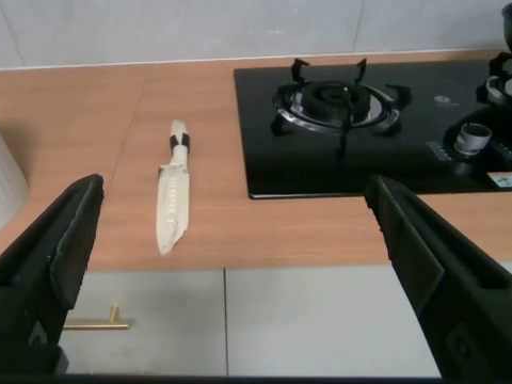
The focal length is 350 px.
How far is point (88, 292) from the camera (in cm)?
49.9
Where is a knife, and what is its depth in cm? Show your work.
Position in the image: (173, 174)
Endpoints: (158, 187), (188, 188)
Size in pixels = √((188 - 158)² + (188 - 187)²) = 30 px
True size ≈ 3.9 cm
Depth = focal length × true size / size in pixels = 350 × 3.9 / 30 = 45.5 cm
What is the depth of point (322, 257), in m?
0.396
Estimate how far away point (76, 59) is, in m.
0.849
